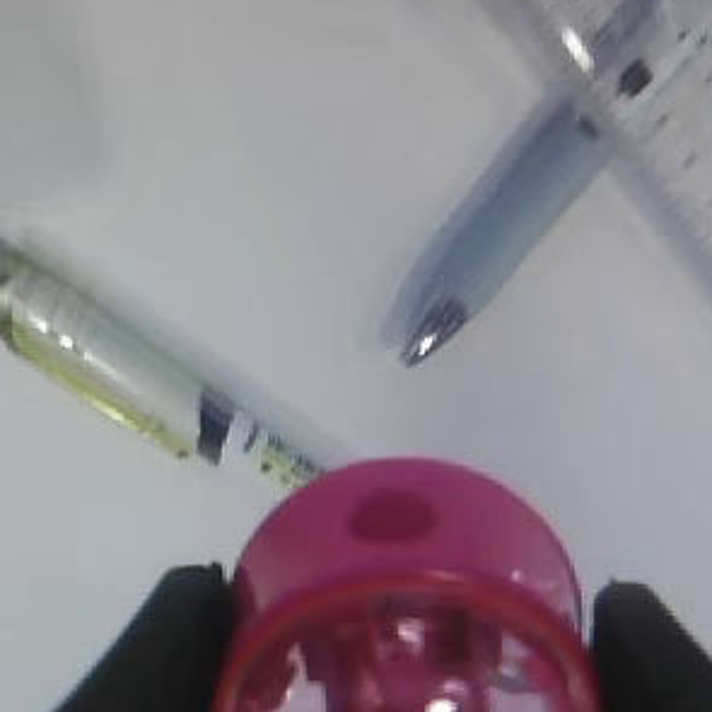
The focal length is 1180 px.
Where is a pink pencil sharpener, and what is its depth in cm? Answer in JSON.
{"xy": [411, 710], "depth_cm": 10.7}
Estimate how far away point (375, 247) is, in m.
0.23
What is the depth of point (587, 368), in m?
0.24
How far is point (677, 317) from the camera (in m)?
0.24
